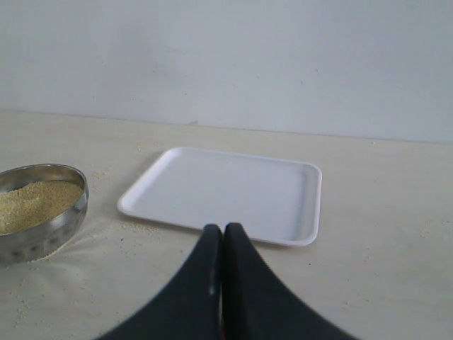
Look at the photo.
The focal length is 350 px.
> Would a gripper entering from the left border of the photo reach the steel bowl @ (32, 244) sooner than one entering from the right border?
yes
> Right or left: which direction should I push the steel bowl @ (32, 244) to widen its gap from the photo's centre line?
left
